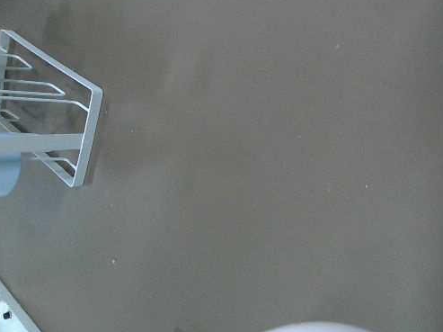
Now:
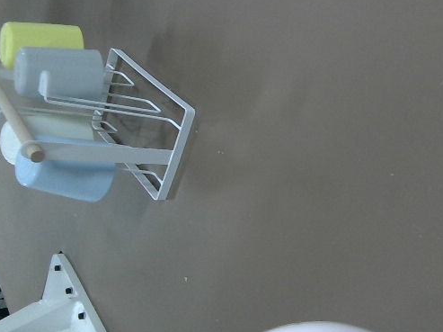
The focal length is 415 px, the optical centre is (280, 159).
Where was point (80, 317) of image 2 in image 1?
[5, 316]
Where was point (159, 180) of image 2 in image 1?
[72, 166]
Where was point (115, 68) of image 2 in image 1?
[8, 51]
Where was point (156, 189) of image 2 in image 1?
[71, 175]
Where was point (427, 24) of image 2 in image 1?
out of view
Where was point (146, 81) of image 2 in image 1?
[45, 63]
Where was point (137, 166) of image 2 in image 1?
[47, 153]
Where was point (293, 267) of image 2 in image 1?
[218, 235]
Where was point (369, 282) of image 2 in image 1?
[288, 238]
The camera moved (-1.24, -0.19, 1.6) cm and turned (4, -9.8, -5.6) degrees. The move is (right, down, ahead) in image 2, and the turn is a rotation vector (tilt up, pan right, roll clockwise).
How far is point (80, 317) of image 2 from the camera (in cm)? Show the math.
Same point in image 1: (5, 316)
Lens distortion: small
With the camera's turn undone = (5, 316) rotated by (-4, 9.8, 5.6) degrees = (78, 311)
Parallax in y = 311 - 317 = -6 px, too small to triangulate
Depth ≈ 67.7 cm
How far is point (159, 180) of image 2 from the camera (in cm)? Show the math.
Same point in image 1: (72, 166)
Lens distortion: small
With the camera's turn undone = (72, 166) rotated by (-4, 9.8, 5.6) degrees = (153, 178)
Parallax in x = 153 - 159 = -6 px, too small to triangulate
Depth ≈ 53.9 cm
